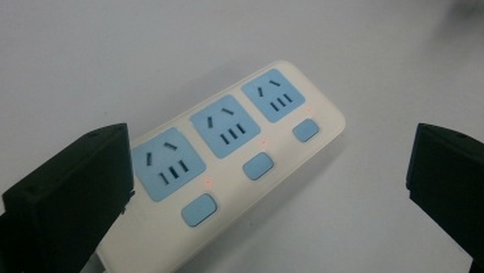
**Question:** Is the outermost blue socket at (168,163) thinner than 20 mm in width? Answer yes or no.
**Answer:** no

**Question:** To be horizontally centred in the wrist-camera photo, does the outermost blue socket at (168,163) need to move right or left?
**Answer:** right

